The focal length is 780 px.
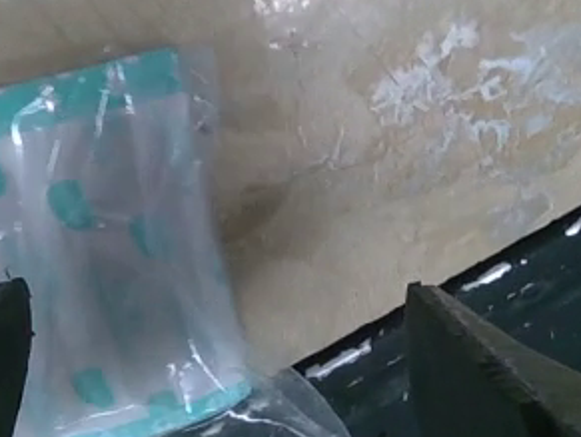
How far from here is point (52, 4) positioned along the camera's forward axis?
15.1 cm

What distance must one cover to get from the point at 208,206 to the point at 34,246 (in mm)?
39

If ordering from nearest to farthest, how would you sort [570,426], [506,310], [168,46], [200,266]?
[570,426]
[168,46]
[200,266]
[506,310]

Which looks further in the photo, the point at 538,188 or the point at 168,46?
the point at 538,188

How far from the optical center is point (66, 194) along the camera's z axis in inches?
6.56

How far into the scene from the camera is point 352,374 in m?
0.201

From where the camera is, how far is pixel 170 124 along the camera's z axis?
166 millimetres

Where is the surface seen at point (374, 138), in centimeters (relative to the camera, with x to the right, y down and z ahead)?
(1.9, -1.9, 18.0)

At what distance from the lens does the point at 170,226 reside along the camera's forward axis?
0.176 m

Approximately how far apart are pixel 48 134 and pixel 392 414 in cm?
11.4

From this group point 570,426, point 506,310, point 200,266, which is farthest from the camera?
point 506,310

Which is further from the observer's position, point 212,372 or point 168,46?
point 212,372

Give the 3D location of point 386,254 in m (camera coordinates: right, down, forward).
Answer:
(0.023, 0.009, 0.193)

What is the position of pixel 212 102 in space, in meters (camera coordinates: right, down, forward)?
(-0.017, -0.025, 0.167)

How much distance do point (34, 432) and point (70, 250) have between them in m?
0.046

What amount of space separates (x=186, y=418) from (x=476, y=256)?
83mm

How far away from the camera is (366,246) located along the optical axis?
19.1cm

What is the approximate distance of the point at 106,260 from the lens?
17.5cm

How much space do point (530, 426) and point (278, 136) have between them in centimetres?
10.1

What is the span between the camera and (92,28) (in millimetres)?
155

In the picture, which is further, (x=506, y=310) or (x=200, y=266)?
(x=506, y=310)

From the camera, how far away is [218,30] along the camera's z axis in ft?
0.528

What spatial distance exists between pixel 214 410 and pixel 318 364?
28mm
